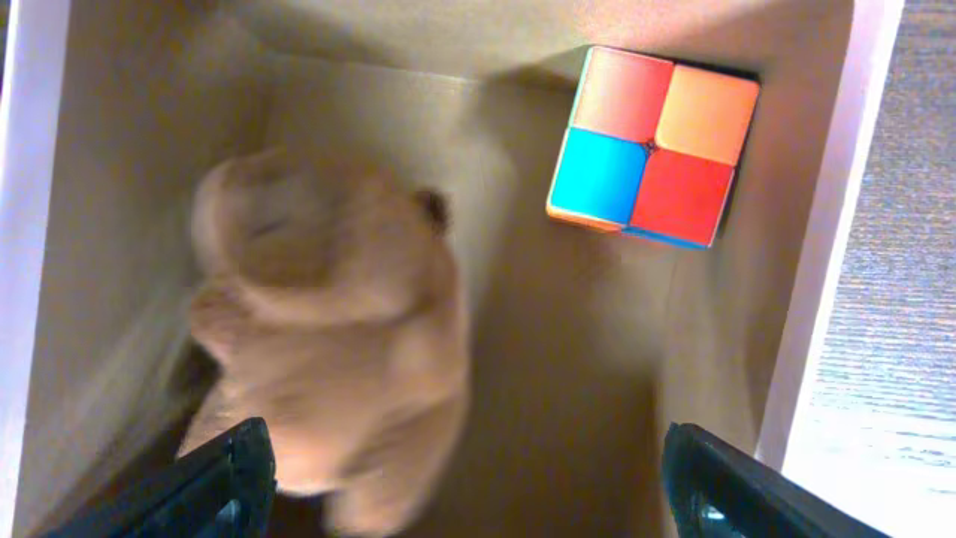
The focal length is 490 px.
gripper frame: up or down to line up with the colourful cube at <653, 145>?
Up.
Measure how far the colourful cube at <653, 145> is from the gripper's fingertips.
101 millimeters.
